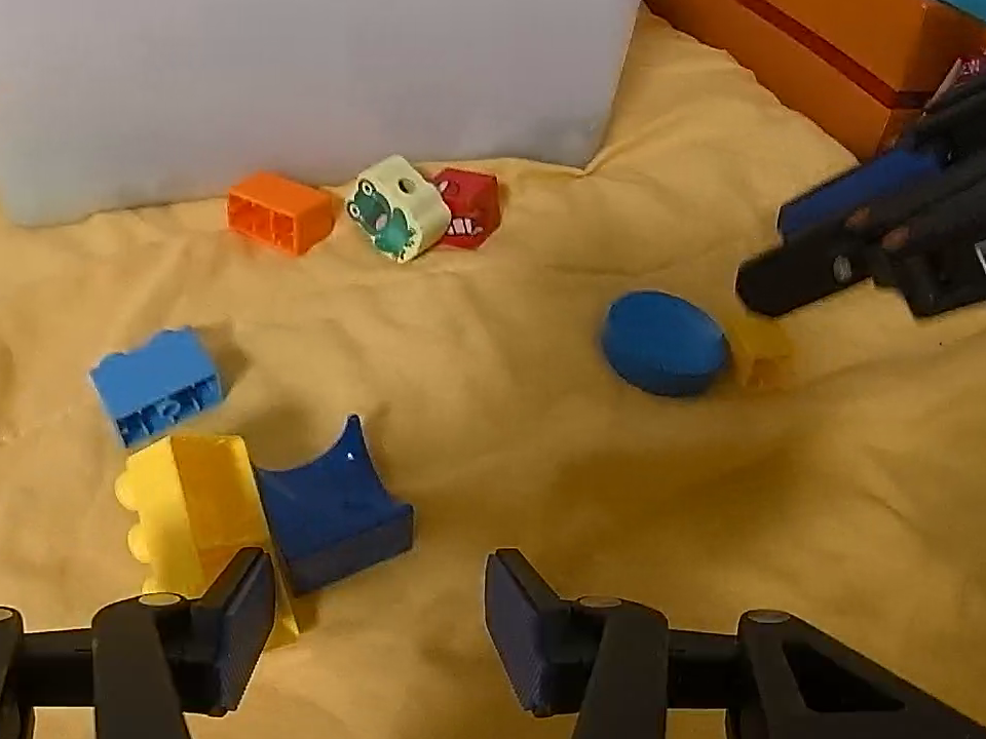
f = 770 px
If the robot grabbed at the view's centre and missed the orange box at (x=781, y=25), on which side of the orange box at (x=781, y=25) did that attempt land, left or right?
left
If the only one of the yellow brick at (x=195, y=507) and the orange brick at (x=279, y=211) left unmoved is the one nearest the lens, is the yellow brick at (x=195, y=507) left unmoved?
yes
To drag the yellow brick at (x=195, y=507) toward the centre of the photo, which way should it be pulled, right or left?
right
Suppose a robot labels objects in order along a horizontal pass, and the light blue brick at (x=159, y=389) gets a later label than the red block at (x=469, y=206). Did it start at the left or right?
right
